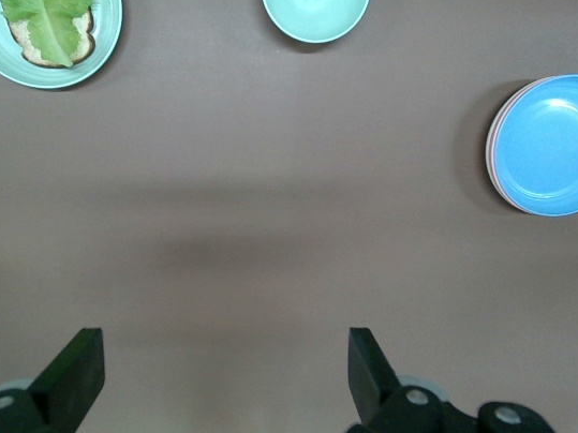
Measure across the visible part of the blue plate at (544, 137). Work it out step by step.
True size ≈ 18.8 cm
Edge pixels: (542, 83), (542, 214)
Size in the image = 214 - 83 = 131 px
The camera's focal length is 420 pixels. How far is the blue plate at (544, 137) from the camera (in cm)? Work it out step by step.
Distance from the camera = focal length * true size / size in the image = 420 * 18.8 / 131 = 60.3 cm
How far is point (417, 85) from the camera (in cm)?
58.0
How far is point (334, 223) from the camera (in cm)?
60.8
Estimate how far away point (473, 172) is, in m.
0.61
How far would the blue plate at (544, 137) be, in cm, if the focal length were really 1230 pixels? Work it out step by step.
Distance from the camera = focal length * true size / size in the image = 1230 * 18.8 / 131 = 176.5 cm
